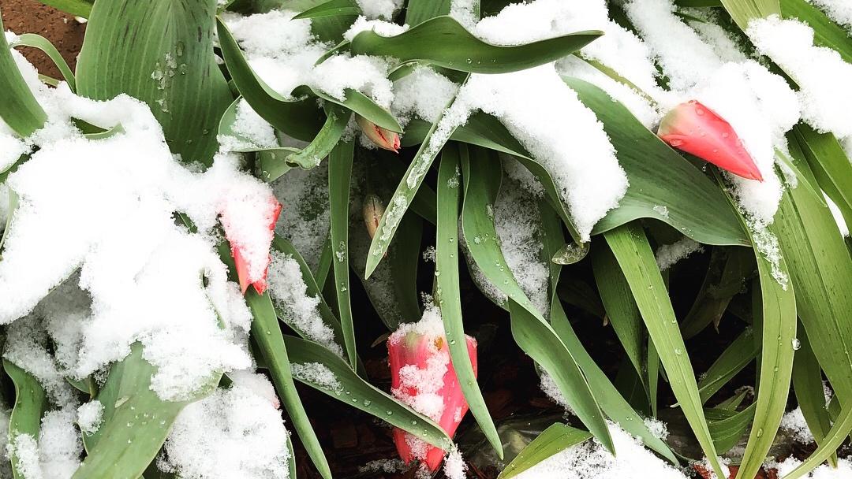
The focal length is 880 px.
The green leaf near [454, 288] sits 38.1 cm from the camera.
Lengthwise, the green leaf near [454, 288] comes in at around 13.5 cm.
